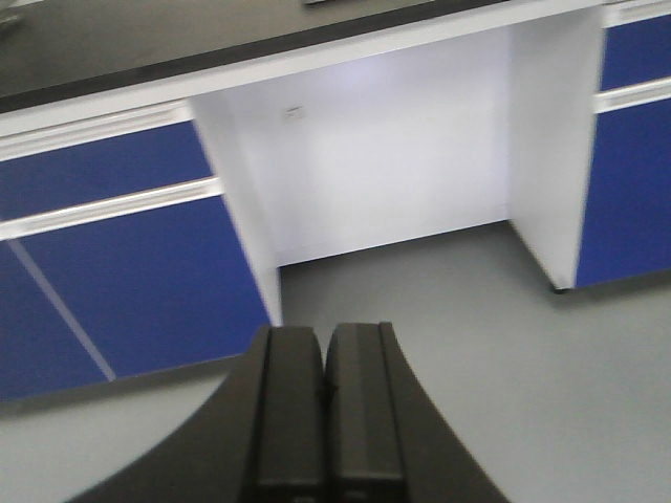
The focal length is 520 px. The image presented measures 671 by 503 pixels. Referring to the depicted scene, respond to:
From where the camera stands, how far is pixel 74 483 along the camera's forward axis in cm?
110.4

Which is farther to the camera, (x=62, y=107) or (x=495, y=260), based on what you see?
(x=495, y=260)

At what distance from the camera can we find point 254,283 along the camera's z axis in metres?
1.050

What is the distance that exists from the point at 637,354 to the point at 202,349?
35.38 inches

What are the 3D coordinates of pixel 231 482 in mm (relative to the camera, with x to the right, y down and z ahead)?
(-12, 32, 65)

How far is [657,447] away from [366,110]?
2.816ft

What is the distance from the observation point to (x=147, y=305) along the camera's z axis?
106.2 centimetres

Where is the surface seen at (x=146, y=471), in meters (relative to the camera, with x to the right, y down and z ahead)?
(-0.023, 0.031, 0.068)

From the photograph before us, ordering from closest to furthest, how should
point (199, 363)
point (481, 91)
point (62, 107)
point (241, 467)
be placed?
point (241, 467) → point (62, 107) → point (481, 91) → point (199, 363)

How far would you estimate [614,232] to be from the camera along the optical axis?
3.325 ft

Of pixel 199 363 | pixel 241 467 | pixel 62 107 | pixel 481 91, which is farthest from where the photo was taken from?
pixel 199 363

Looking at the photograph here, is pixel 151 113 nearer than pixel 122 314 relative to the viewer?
Yes

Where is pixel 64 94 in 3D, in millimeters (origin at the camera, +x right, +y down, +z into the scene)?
(-384, -199, 773)

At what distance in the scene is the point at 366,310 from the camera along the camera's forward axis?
1.274 metres

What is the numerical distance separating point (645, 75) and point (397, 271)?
711 millimetres

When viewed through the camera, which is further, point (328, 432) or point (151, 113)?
point (151, 113)

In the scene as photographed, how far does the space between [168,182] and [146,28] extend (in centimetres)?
27.2

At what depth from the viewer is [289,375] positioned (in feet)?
0.321

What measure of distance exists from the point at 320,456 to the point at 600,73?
91.7 centimetres

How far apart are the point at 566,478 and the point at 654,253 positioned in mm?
481

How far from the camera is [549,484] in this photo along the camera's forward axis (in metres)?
0.887

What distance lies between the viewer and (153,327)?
1.103 m

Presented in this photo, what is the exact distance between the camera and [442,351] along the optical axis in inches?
44.66
